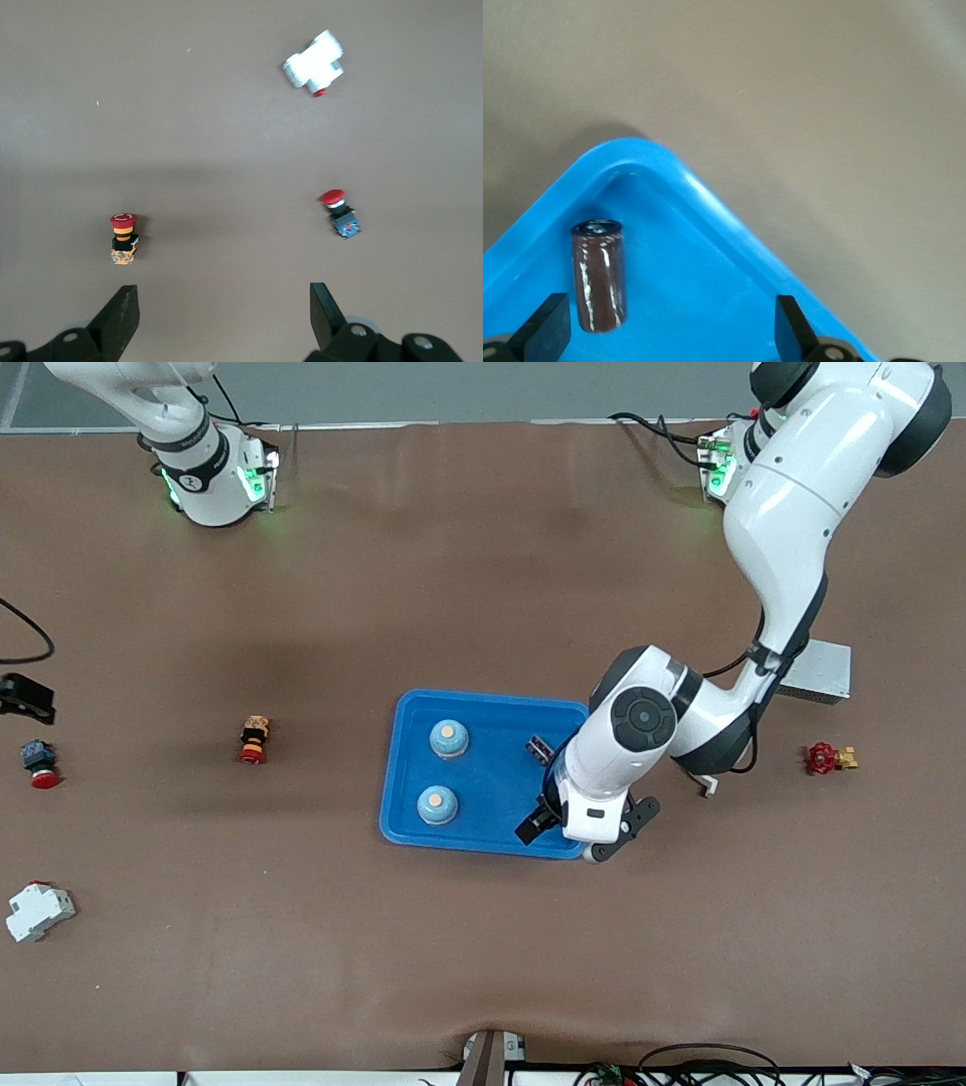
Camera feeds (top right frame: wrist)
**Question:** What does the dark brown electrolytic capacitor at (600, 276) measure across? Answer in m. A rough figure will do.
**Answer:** 0.03 meters

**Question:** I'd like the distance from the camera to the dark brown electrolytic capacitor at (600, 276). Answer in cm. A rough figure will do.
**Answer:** 19 centimeters

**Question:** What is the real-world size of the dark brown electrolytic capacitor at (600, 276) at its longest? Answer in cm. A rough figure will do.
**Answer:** 6 centimeters

